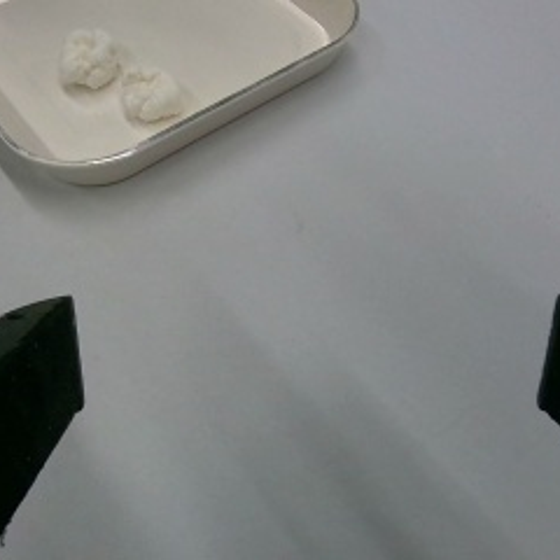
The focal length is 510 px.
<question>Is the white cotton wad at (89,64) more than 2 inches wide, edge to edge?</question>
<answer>No</answer>
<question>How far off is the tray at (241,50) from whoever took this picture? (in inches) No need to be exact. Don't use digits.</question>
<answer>Eight inches</answer>
